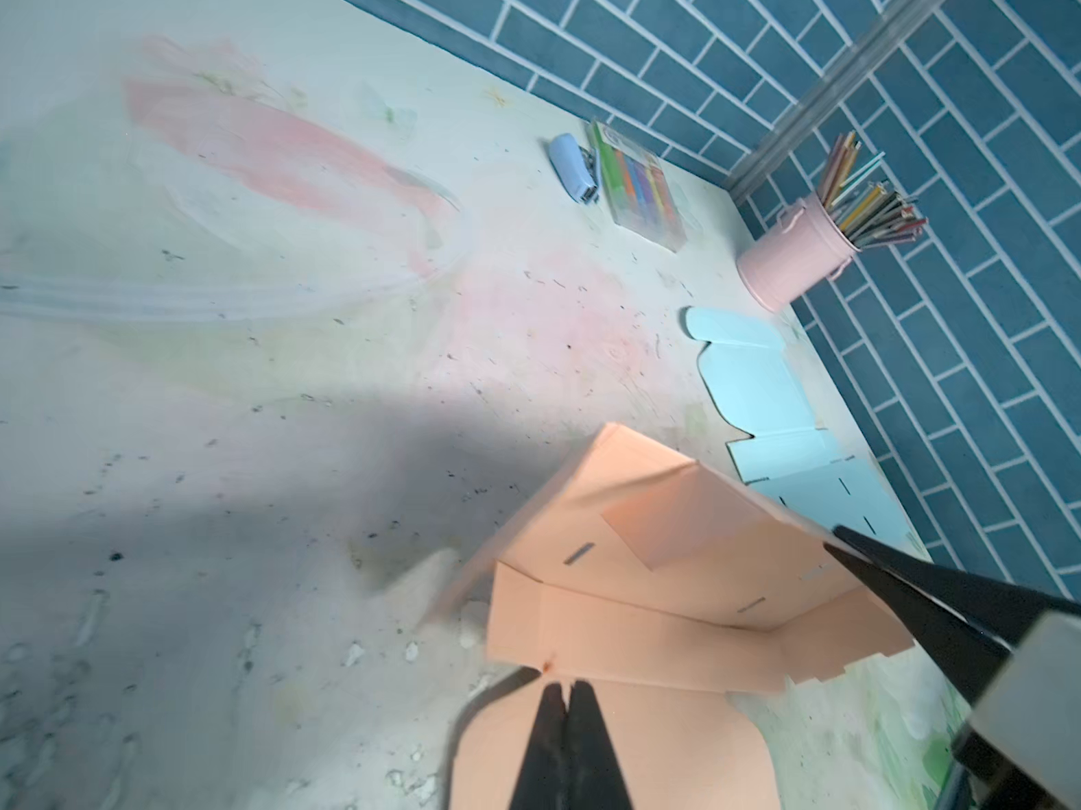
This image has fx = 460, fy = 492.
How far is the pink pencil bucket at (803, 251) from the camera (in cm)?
57.7
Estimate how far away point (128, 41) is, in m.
0.250
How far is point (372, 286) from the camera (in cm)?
27.2
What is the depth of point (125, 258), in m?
0.203
